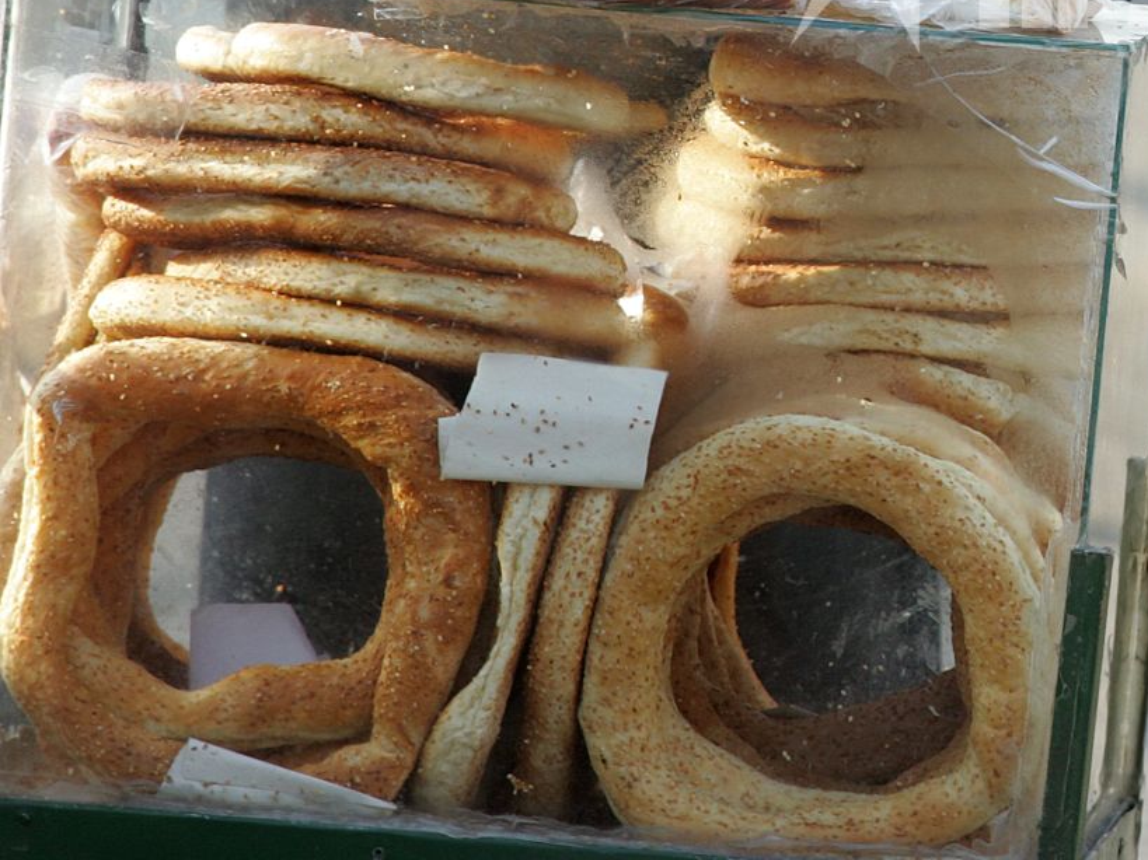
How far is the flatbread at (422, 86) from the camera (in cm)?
850.4
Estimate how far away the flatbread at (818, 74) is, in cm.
851.3
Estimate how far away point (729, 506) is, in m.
8.509
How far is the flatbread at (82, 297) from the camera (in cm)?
852.4
